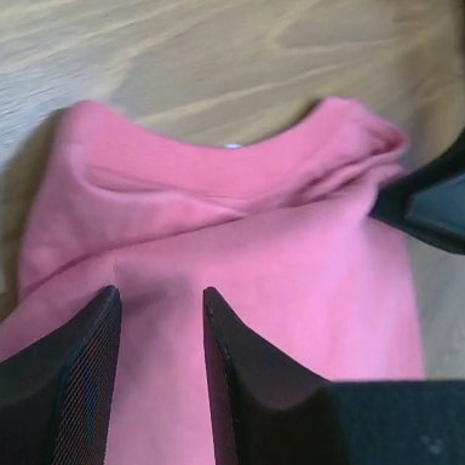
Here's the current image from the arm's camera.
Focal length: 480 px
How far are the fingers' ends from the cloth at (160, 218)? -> ~3.4 centimeters
